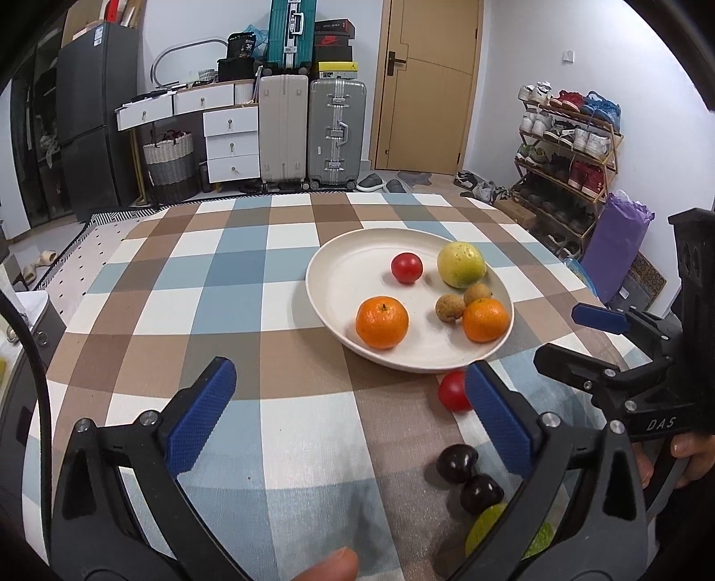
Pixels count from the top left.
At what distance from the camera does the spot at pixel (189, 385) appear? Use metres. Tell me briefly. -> From the viewpoint of this photo, the spot at pixel (189, 385) is 0.175 metres away.
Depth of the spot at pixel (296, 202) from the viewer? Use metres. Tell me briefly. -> The camera sees the spot at pixel (296, 202) at a depth of 0.446 metres.
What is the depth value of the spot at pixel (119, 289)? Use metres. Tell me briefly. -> Relative to the camera, the spot at pixel (119, 289) sits at a depth of 0.247 metres.
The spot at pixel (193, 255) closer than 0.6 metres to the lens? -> Yes
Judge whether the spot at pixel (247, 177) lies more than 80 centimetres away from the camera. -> Yes
